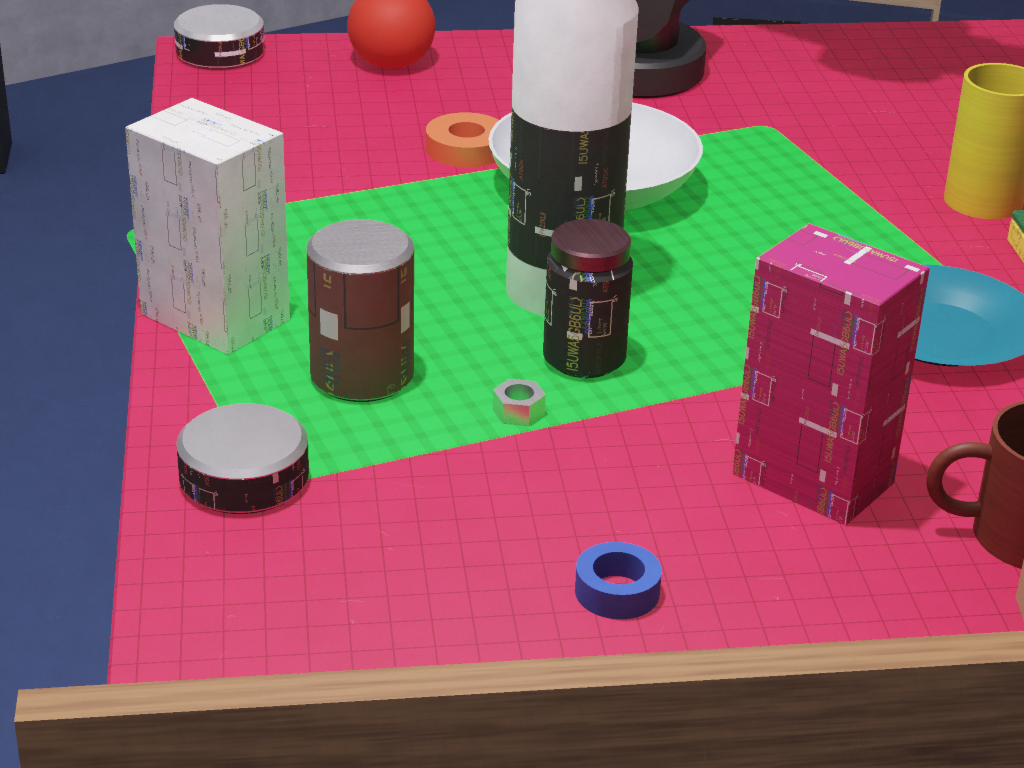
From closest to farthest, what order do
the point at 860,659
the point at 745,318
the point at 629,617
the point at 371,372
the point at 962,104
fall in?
1. the point at 860,659
2. the point at 629,617
3. the point at 371,372
4. the point at 745,318
5. the point at 962,104

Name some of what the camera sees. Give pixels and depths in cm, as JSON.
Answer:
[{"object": "nut", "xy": [519, 402], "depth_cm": 134.3}]

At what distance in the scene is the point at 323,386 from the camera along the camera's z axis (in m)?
1.37

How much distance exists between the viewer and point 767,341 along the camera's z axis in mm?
1241

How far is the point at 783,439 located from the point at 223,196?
0.42 m

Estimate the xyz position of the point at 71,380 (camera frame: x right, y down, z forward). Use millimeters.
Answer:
(-683, -5, 3019)

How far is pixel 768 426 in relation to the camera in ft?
4.17

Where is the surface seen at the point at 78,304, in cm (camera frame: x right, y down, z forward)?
(-71.5, -13.1, 321.4)

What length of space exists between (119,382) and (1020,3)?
8.072 ft

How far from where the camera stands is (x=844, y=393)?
121.8cm

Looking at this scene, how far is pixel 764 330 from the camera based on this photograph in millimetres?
1239

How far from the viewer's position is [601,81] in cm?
137.4

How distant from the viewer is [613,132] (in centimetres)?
140.4

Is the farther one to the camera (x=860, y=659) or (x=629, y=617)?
(x=629, y=617)

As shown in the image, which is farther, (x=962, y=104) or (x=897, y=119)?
(x=897, y=119)

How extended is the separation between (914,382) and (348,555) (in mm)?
452

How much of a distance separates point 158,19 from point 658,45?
7.993 ft

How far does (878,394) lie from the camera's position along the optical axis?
122.4cm
